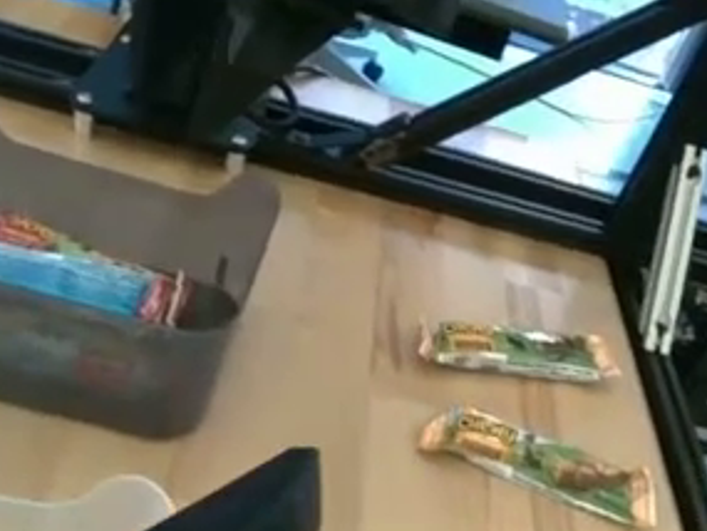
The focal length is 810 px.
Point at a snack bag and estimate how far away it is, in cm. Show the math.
Position in the image: (604, 487)
Edges: (429, 425), (653, 504)
Apparent size = sqrt((653 - 429)**2 + (504 - 425)**2) = 238 px
True size ~ 13.6 cm
Distance from the camera = focal length * true size / apparent size = 810 * 13.6 / 238 = 46.3 cm
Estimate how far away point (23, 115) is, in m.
0.568
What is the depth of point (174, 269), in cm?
48.1
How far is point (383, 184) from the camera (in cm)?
63.2
